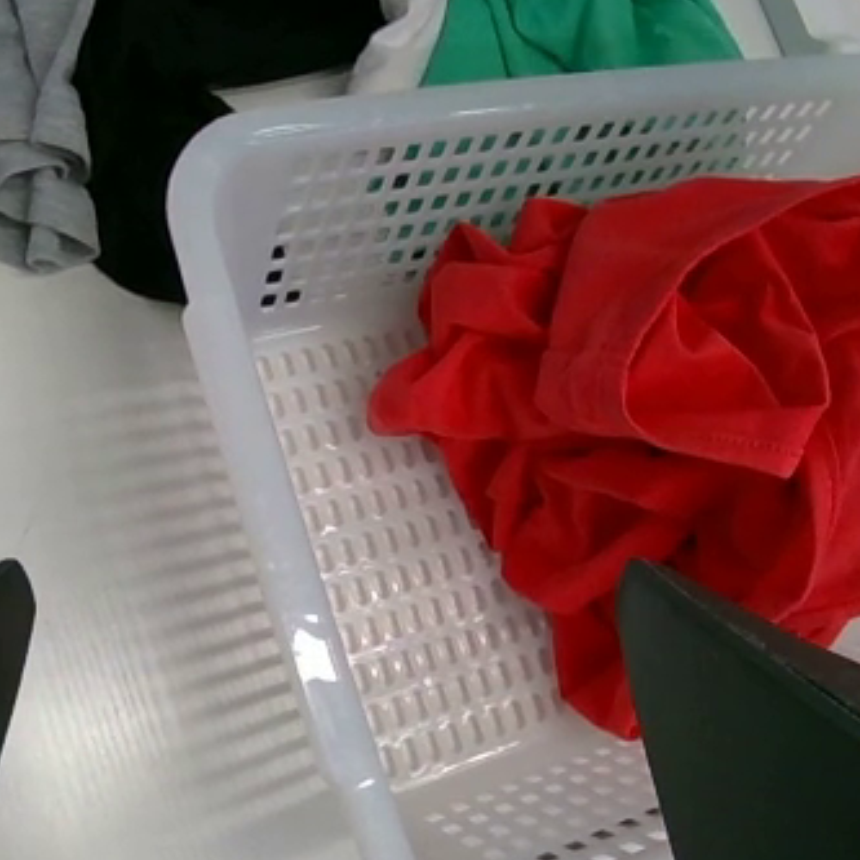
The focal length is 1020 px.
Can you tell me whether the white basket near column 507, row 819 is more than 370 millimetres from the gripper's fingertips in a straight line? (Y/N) N
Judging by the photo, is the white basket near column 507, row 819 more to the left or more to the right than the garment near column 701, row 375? Left
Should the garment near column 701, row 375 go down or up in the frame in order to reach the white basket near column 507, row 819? Down
